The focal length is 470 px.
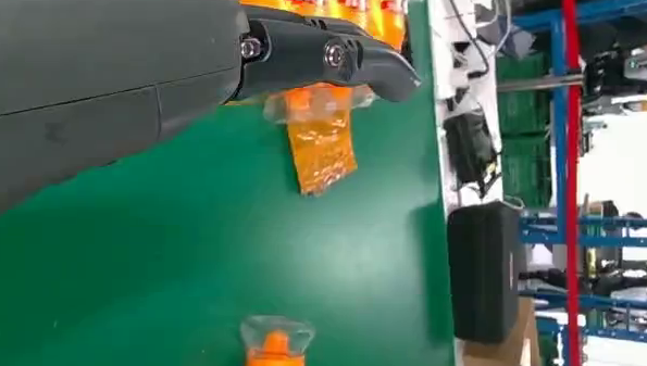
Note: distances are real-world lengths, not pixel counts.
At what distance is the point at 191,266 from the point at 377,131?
0.338 meters

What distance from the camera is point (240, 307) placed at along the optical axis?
1.305ft

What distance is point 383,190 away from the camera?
2.033 feet

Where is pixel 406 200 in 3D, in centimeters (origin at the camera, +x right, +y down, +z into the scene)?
(11.8, 2.5, 67.9)

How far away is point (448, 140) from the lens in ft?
2.715

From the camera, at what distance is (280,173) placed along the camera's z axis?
17.56 inches

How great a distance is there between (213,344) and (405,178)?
1.287 ft

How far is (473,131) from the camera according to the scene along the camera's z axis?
84.4 centimetres

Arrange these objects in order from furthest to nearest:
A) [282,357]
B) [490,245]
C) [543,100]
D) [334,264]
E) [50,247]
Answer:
[543,100]
[490,245]
[334,264]
[282,357]
[50,247]

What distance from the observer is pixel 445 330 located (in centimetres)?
79.8

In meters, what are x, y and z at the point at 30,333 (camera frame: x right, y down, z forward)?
(-0.168, 0.087, 0.255)

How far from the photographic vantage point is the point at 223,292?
38.2 cm

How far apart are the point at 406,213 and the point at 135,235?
1.441ft

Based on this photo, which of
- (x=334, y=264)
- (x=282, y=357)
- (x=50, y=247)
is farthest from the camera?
(x=334, y=264)

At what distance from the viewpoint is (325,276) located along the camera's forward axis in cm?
50.6

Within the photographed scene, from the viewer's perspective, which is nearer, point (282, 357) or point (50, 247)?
point (50, 247)

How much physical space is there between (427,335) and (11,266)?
62.8 cm

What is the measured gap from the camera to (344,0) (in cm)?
43.2

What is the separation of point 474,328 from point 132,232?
0.660 metres

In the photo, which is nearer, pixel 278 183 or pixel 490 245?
pixel 278 183

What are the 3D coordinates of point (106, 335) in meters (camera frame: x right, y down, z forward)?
(-0.142, 0.099, 0.294)

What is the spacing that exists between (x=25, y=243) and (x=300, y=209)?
10.29 inches

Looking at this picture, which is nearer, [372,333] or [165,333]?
[165,333]
